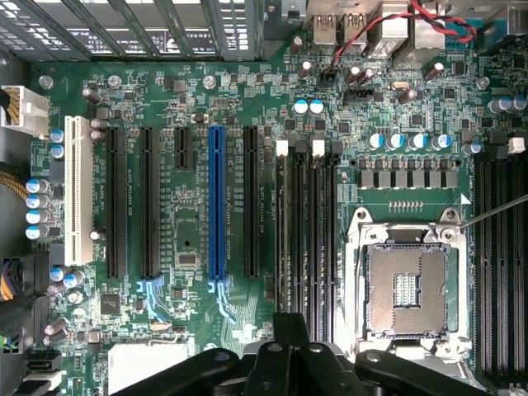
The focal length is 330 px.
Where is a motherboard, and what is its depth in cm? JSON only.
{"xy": [223, 195], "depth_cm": 19.6}
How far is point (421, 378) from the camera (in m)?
0.09
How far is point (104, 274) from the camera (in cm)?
20.0
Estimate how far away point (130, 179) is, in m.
0.20
